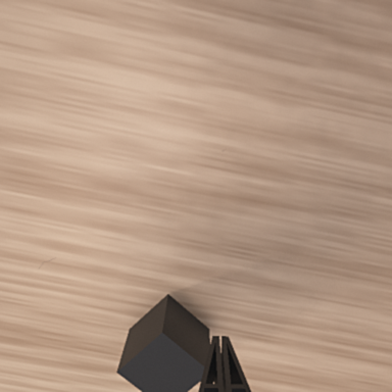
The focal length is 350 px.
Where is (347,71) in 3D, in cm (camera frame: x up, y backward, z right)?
(5.9, -16.7, 7.2)

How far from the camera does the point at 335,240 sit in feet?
0.630

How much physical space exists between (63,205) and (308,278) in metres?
0.141

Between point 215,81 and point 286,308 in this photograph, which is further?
point 286,308

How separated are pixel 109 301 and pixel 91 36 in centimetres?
14.1

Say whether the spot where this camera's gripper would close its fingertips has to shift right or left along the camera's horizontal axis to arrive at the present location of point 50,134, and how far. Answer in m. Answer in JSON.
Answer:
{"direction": "left", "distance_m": 0.082}

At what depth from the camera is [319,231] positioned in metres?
0.191

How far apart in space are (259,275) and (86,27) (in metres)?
0.155

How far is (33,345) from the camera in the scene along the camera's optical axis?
21.4 centimetres

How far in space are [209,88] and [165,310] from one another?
0.116m

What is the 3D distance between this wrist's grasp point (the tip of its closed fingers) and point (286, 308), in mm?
83

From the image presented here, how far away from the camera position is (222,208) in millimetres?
188

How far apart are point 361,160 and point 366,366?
0.129 meters

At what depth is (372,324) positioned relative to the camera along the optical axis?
207 millimetres

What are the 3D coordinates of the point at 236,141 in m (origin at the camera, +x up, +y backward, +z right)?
(0.027, -0.177, 0.020)

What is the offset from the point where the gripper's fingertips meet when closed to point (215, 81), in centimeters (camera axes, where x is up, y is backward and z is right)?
(11.5, -3.5, 0.0)

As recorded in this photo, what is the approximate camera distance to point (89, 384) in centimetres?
22.2

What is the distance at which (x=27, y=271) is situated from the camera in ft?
0.655

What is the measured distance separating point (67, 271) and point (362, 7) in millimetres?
200

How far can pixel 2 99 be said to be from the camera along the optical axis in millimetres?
172

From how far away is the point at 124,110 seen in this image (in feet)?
0.569

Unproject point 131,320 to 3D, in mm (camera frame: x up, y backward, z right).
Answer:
(-73, -208, -38)
